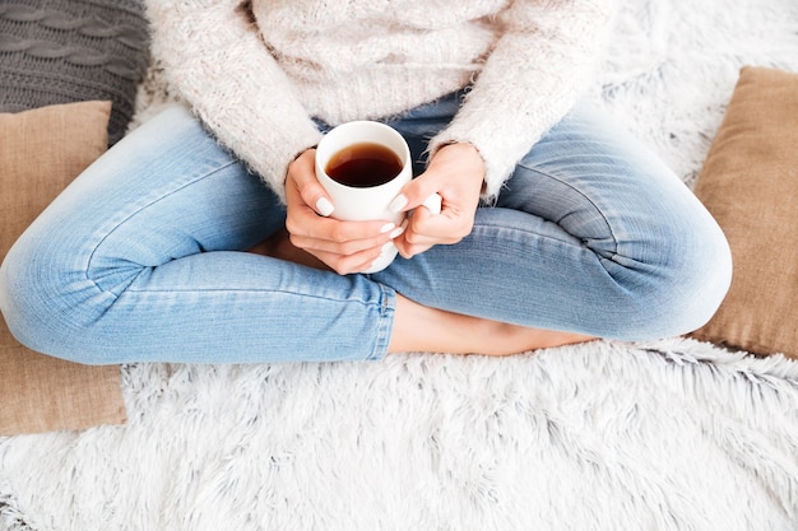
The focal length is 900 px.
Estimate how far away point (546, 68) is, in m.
0.862
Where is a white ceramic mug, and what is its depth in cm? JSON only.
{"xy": [370, 194], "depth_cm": 74.2}
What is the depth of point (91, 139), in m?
1.023
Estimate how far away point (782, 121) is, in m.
1.013
